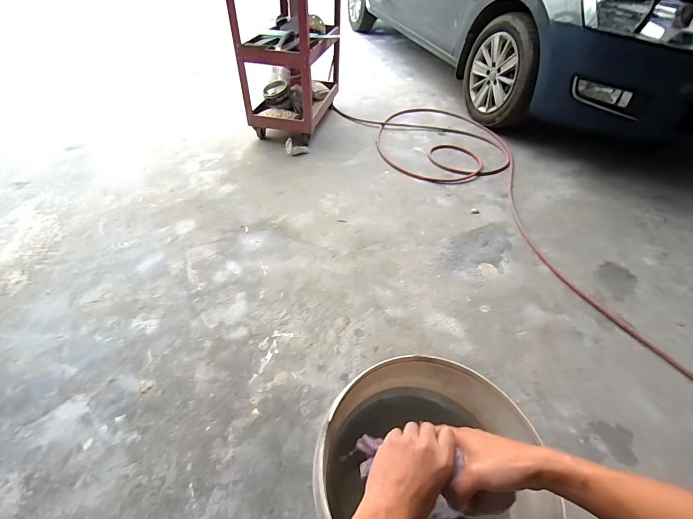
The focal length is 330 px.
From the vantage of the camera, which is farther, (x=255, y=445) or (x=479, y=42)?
(x=479, y=42)

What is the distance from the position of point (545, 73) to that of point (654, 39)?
1.284ft

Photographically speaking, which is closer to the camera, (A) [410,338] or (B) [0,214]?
(A) [410,338]

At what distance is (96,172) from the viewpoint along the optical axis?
1.50 m

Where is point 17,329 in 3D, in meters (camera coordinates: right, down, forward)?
(-0.913, 0.194, 0.907)

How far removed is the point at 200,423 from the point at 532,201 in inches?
61.35

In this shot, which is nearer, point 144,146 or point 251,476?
point 251,476

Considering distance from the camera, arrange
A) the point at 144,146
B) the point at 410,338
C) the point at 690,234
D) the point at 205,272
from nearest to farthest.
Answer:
the point at 410,338 < the point at 205,272 < the point at 690,234 < the point at 144,146

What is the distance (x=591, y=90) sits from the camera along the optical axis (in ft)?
4.99

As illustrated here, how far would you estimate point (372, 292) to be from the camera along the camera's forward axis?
1068mm

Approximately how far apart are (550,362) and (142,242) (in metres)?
1.39

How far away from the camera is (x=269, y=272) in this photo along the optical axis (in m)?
1.11

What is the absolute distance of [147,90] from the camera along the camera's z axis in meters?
2.19

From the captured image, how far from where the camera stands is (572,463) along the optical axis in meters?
0.33

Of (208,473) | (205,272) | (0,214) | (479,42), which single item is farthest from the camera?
(479,42)

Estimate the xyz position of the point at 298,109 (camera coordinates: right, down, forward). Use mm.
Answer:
(-258, -811, 1763)

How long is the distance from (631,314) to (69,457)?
5.155ft

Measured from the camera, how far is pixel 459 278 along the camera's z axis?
3.726 ft

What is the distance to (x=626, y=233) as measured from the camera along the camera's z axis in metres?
1.36

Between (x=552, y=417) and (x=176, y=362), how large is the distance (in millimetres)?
976

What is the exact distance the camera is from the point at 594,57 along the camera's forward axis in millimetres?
1505

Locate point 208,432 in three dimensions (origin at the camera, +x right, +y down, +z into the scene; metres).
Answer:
(-0.317, 0.397, 0.751)

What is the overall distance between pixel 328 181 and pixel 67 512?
1.30m
